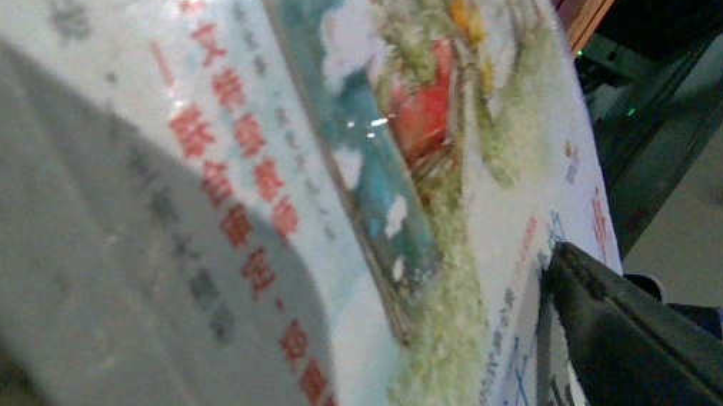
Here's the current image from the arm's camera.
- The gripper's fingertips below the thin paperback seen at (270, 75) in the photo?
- yes
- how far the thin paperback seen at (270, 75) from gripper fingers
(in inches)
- approximately 2.0 in
